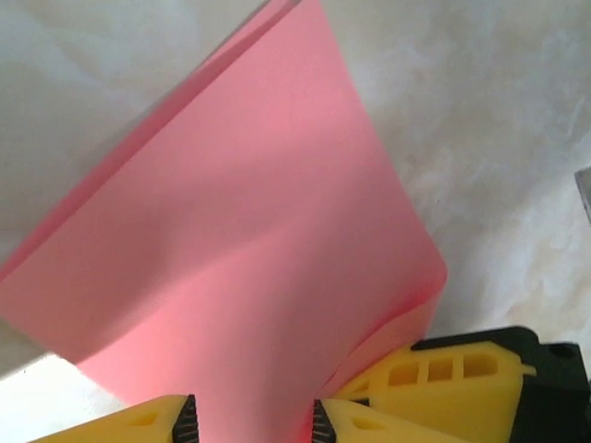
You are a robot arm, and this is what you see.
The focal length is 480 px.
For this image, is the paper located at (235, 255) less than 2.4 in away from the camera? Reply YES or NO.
NO.
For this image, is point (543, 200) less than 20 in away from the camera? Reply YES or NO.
YES.
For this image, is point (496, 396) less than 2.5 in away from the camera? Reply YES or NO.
NO.
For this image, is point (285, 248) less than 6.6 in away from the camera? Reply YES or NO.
YES.
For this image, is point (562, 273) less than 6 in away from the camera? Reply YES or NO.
NO.
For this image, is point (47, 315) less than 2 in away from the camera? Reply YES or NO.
NO.
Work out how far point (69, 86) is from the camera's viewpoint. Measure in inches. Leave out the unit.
3.5
